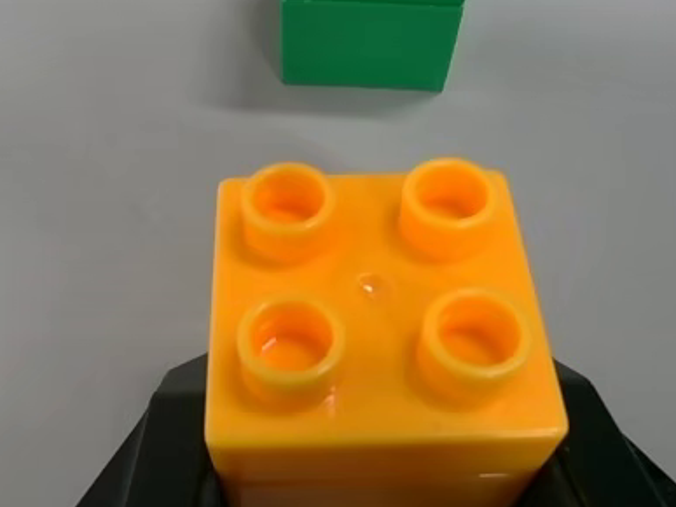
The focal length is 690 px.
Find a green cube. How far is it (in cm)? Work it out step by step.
Pixel: (338, 44)
Edge pixels: (282, 41), (453, 48)
Size in pixels = √((453 - 282)² + (48 - 41)²) = 171 px
Actual size ≈ 3.1 cm
Distance = focal length × actual size / size in pixels = 690 × 3.1 / 171 = 12.5 cm
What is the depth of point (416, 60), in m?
0.126
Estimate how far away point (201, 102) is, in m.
0.131
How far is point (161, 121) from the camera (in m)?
0.128
